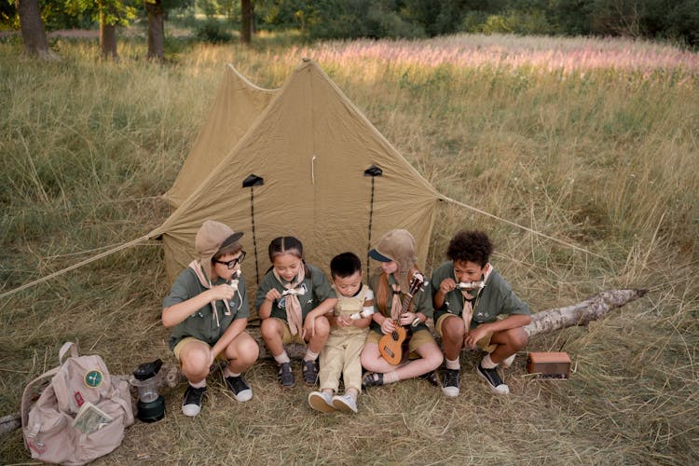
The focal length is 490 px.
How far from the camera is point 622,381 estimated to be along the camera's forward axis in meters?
3.09

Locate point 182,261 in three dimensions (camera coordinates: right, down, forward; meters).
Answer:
(-1.11, 0.19, 3.22)

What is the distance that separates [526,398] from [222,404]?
5.92 feet

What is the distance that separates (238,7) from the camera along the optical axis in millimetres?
36781

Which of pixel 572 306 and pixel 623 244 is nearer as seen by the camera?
pixel 572 306

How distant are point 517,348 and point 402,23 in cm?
2222

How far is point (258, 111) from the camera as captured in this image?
4199 millimetres

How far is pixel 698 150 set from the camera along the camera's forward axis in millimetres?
5395

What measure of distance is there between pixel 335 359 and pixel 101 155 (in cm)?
374

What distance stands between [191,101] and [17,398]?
4767 mm

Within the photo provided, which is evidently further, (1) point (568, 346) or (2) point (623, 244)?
(2) point (623, 244)

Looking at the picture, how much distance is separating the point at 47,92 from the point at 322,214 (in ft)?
14.6

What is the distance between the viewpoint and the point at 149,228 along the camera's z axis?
14.6ft

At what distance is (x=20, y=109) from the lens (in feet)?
16.9

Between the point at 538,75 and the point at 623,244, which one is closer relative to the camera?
the point at 623,244

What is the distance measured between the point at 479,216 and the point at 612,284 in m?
1.27

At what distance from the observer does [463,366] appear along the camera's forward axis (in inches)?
126

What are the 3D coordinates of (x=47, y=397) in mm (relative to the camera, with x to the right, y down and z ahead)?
(-1441, 784, 2312)

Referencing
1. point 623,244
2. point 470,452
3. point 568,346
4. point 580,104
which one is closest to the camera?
point 470,452

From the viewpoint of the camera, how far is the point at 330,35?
70.0ft

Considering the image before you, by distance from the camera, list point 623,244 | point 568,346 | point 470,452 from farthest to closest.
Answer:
point 623,244 → point 568,346 → point 470,452

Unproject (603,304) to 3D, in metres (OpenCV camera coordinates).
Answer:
(1.83, 0.51, 3.50)

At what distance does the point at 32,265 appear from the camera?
387 centimetres
